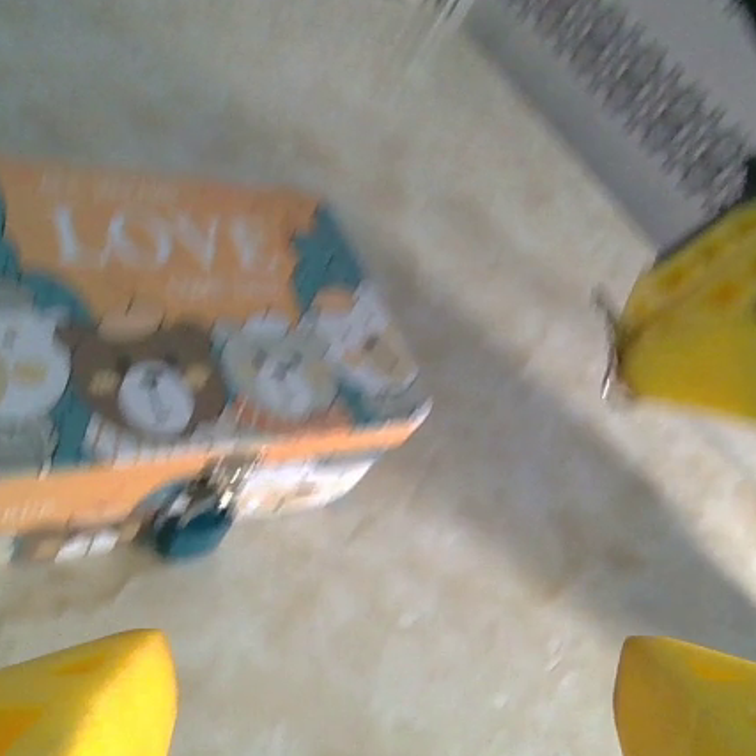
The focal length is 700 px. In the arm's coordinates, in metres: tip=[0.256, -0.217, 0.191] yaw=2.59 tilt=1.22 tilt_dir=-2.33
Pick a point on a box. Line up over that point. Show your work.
Box: at (121, 333)
Going straight down, the gripper lands: below the image
Gap right in the image ~ -0.049 m
Gap up in the image ~ 0.134 m
Image right, in the arm's axes = (cos(yaw), sin(yaw)) = (cos(2.59), sin(2.59)) = (-0.852, 0.524)
Image up, in the arm's axes = (-sin(yaw), cos(yaw)) = (-0.524, -0.852)
Move = gap right * image right + gap up * image up = -0.049 * (-0.852, 0.524) + 0.134 * (-0.524, -0.852) = (-0.028, -0.140) m
Target = tip + move = (0.256, -0.217) + (-0.028, -0.140) = (0.228, -0.357) m
Length of the move = sqrt((-0.028)**2 + (-0.140)**2) = 0.143 m
Lined up to begin with (within 0.02 m)? 0.143 >= 0.02, so no
